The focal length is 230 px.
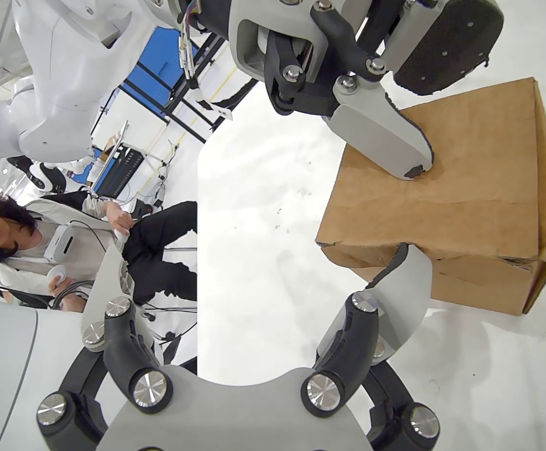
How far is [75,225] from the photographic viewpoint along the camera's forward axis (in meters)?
0.788

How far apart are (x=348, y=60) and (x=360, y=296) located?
0.302ft

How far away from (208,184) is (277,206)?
21.4 centimetres

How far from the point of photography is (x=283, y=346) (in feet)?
0.665

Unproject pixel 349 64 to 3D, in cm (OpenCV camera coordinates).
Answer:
(3.1, -6.6, 9.5)

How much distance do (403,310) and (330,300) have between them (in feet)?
0.398

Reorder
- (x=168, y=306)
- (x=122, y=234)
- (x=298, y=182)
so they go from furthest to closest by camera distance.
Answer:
(x=168, y=306), (x=122, y=234), (x=298, y=182)

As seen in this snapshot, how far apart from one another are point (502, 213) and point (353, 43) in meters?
0.084

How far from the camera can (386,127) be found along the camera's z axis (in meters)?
0.096

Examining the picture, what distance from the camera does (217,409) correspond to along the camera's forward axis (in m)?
0.054

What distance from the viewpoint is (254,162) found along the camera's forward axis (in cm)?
36.5

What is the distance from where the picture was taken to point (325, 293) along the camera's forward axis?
0.198 m

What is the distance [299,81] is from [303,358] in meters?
0.190

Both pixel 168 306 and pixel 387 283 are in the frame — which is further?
pixel 168 306

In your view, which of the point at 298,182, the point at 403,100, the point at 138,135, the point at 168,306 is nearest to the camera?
the point at 403,100

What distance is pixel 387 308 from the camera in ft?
0.254

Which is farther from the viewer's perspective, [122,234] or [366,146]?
[122,234]

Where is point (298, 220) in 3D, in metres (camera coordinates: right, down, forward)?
(0.025, -0.007, 0.254)

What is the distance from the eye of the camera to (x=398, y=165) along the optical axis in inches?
4.11

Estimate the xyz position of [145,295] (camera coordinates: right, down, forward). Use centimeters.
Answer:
(-51.6, 27.9, 89.2)

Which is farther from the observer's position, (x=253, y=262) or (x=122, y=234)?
(x=122, y=234)

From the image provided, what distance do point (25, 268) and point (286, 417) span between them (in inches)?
42.61

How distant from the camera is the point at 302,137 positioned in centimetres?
30.8
